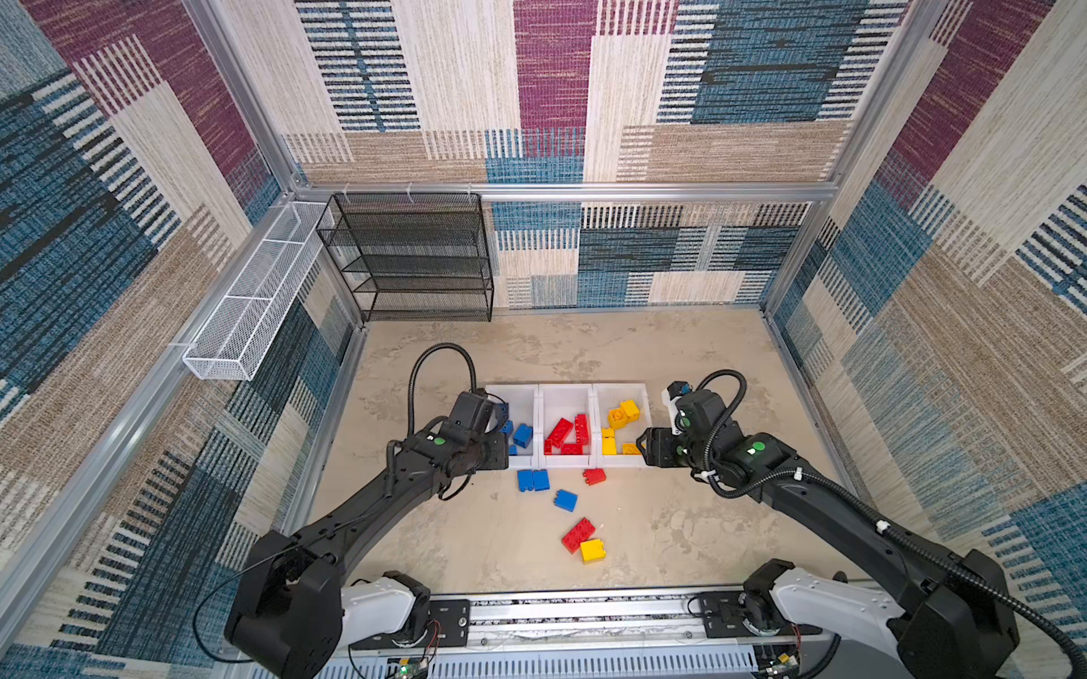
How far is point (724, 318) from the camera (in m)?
1.227
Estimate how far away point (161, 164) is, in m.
0.633
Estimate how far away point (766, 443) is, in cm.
58.3
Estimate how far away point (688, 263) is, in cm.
116.2
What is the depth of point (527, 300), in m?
1.239
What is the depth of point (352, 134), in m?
0.867
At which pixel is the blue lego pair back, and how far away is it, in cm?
(536, 480), 89.9 cm
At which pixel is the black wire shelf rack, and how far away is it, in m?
(404, 256), 1.115 m
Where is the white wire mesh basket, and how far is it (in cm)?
(234, 342), 71.3 cm
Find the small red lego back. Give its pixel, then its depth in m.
(593, 477), 0.907 m
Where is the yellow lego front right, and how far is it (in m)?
(593, 549), 0.806 m
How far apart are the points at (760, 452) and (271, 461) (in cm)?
90.1
